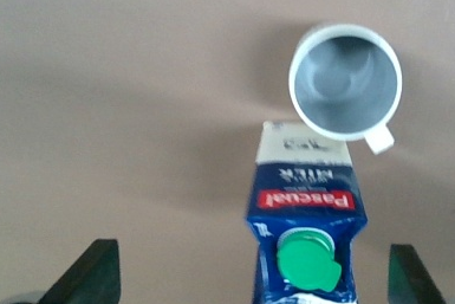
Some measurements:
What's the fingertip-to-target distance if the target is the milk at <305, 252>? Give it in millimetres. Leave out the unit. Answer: 97
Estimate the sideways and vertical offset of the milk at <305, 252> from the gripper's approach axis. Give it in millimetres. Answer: right by 22, down by 33
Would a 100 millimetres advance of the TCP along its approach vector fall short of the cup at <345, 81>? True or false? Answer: True
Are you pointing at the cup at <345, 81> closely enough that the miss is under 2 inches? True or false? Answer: False
